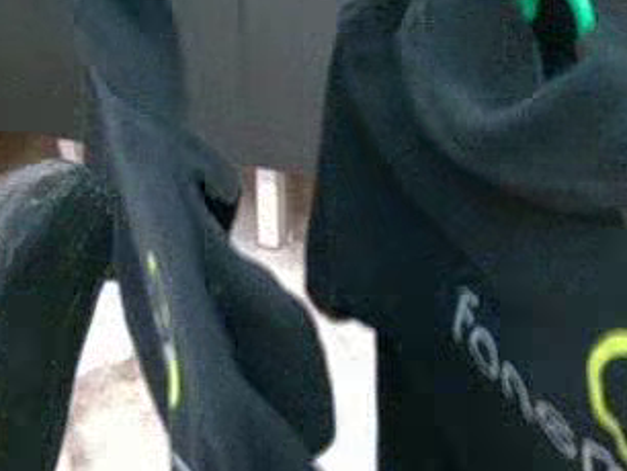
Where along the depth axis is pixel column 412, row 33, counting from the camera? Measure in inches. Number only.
12.0
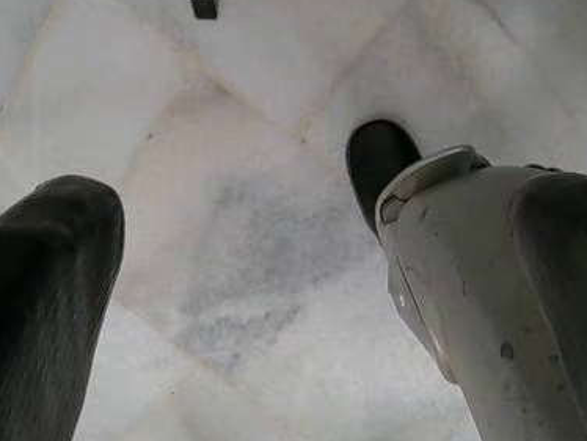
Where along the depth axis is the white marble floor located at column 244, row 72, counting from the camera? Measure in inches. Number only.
23.7
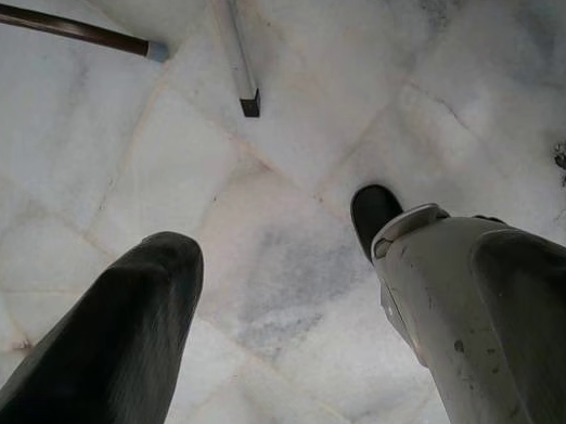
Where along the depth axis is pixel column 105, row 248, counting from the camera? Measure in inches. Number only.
26.5
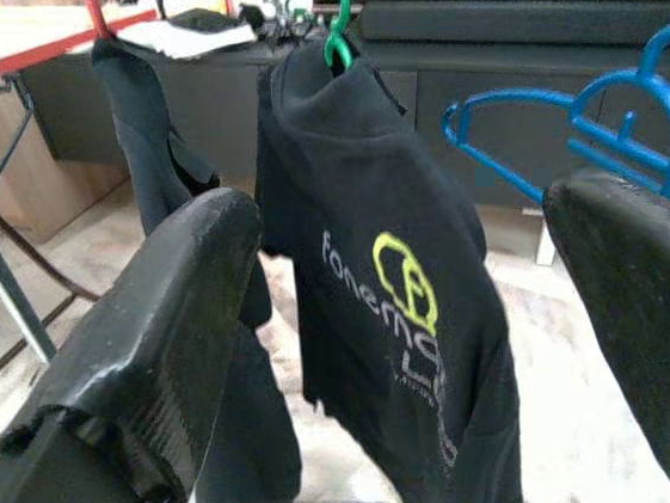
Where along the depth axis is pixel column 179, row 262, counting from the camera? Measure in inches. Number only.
2.8
